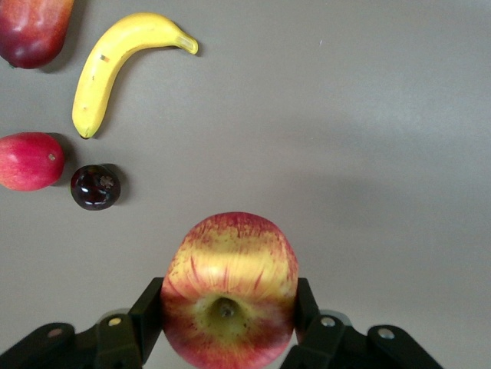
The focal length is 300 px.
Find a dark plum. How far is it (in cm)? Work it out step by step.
Pixel: (95, 187)
Edges: (95, 164), (95, 210)
Size in the image = 210 - 164 = 46 px
True size: about 5.9 cm
Depth = focal length * true size / size in the image = 300 * 5.9 / 46 = 38.5 cm
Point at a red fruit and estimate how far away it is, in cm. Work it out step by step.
Pixel: (30, 161)
Edges: (32, 132), (32, 190)
Size in the image = 190 - 132 = 58 px
True size: about 7.1 cm
Depth = focal length * true size / size in the image = 300 * 7.1 / 58 = 36.7 cm
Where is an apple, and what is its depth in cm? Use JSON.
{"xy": [229, 289], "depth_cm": 12.3}
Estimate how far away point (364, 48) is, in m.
0.38
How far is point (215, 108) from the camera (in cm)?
39.8
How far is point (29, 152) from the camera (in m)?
0.35
